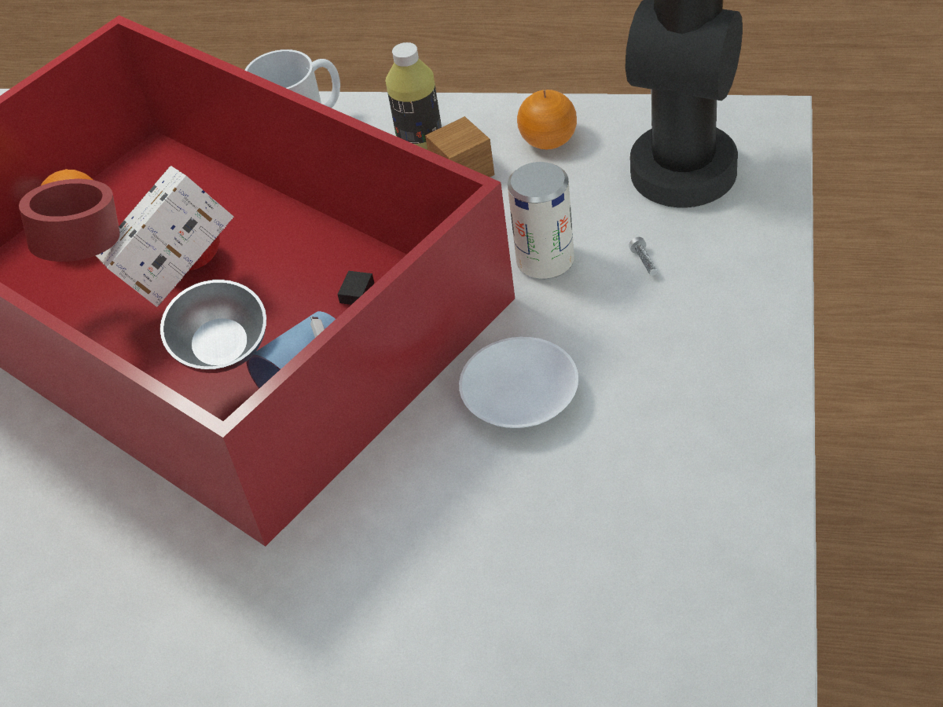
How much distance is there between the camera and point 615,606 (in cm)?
123.5

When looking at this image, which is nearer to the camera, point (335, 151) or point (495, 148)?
point (335, 151)

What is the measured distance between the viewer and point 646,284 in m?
1.504

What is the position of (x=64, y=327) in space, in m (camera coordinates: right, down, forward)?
(-0.394, -0.025, 1.314)

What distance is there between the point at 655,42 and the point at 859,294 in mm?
1144

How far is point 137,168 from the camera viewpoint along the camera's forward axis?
5.707 feet

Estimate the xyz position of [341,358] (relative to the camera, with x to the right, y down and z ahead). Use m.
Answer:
(-0.124, 0.005, 1.292)

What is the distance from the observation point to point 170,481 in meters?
1.387

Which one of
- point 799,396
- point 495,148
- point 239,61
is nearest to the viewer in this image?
point 799,396

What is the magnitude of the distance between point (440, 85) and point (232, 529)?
185.2cm

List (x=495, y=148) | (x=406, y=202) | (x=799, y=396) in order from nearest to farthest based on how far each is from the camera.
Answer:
(x=799, y=396)
(x=406, y=202)
(x=495, y=148)

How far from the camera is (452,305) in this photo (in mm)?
1412

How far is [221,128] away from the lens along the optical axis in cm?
166.9

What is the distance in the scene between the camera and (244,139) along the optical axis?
1.648 meters

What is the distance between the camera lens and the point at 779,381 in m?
1.391

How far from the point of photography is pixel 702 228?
1555 mm

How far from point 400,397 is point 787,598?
1.438ft

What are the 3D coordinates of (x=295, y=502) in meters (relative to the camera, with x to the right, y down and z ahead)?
(-0.173, 0.146, 1.331)

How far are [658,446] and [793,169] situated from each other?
446mm

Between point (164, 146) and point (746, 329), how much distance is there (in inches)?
31.47

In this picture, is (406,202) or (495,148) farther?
(495,148)

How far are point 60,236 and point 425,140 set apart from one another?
48.2 cm
